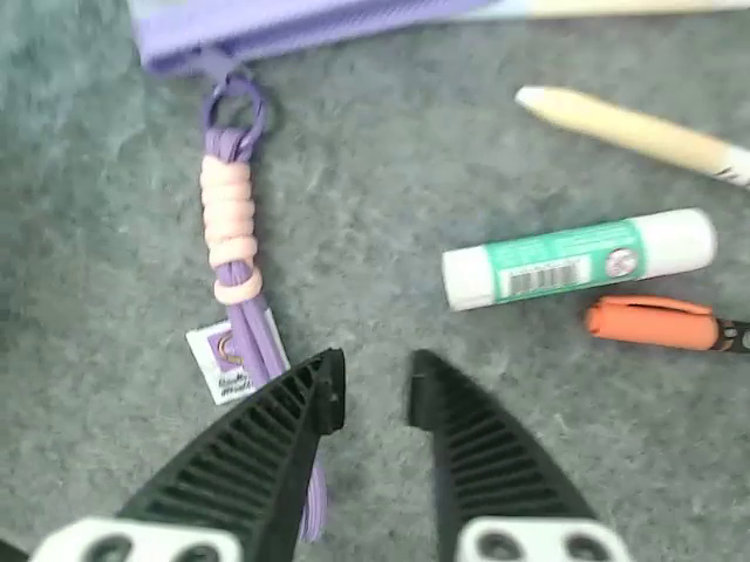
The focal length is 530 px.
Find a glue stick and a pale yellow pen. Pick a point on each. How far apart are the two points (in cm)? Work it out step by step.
Glue stick: pixel (580, 256), depth ≈ 16.7 cm
Pale yellow pen: pixel (632, 129), depth ≈ 17.2 cm
Gap across the image ≈ 4.5 cm
Depth gap = 17.2 - 16.7 = 0.5 cm
Straight-line distance = √(gap across the image² + depth gap²) = √(4.5² + 0.5²) = 4.5 cm
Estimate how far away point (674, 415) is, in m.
0.196
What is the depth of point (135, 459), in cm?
20.3
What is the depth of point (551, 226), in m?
0.182
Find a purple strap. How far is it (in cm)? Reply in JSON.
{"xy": [229, 224], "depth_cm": 17.3}
